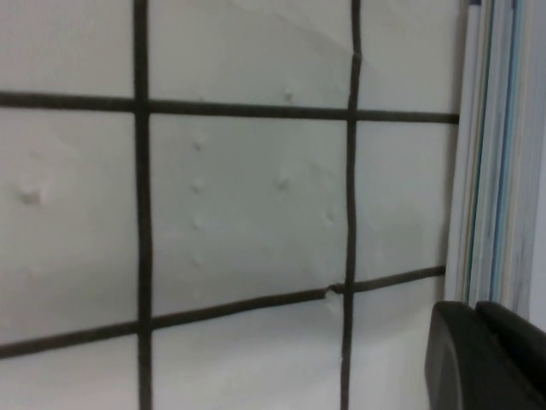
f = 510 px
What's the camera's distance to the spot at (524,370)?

About 8.7 cm.

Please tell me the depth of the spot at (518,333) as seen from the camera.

9.4 cm, roughly.

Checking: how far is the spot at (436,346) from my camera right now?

Somewhere near 10.9 cm.

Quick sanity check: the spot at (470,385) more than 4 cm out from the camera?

yes

